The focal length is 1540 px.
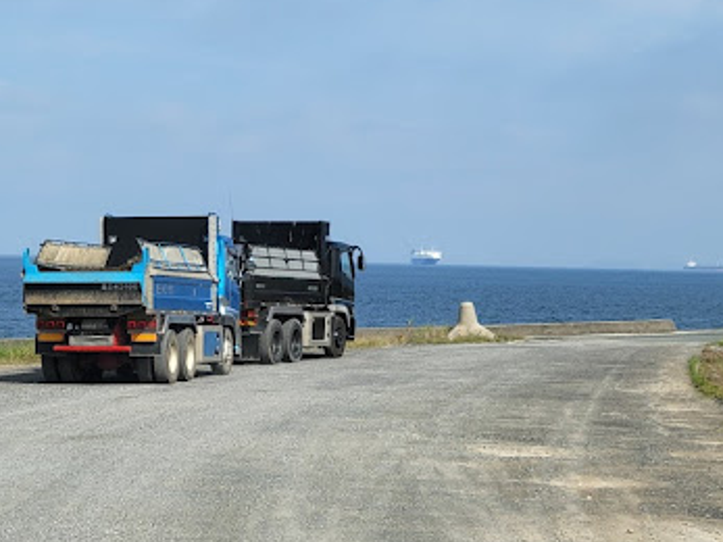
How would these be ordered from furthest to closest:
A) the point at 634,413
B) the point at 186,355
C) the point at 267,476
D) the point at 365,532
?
the point at 186,355
the point at 634,413
the point at 267,476
the point at 365,532

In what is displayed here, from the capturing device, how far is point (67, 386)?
2546cm

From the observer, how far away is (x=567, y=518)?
504 inches

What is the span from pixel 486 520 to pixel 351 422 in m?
7.71

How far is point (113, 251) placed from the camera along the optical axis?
2892 cm

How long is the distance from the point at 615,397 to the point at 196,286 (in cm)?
815

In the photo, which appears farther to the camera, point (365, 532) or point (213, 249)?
point (213, 249)

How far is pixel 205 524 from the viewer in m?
11.7

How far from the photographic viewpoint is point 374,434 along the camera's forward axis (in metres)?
18.6

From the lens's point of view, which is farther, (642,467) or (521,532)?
(642,467)

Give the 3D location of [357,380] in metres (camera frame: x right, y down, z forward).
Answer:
(-0.08, 2.02, 28.57)

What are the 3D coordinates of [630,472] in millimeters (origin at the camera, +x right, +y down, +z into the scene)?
(2757, 2074, 16086)

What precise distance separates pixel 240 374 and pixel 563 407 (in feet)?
31.1

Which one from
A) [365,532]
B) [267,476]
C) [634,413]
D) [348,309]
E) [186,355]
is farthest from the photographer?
[348,309]

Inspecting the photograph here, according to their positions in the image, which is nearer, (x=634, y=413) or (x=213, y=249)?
(x=634, y=413)

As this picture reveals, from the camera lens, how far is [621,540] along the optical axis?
38.9 feet

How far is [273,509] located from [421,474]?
2.93 metres

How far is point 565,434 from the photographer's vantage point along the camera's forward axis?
63.9ft

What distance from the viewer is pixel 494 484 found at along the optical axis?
14621 mm

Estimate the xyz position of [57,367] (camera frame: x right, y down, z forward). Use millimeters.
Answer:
(-5308, 1690, 26641)

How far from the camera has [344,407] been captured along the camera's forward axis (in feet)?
73.2

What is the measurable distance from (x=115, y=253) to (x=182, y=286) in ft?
5.88

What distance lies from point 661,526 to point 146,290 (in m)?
15.0
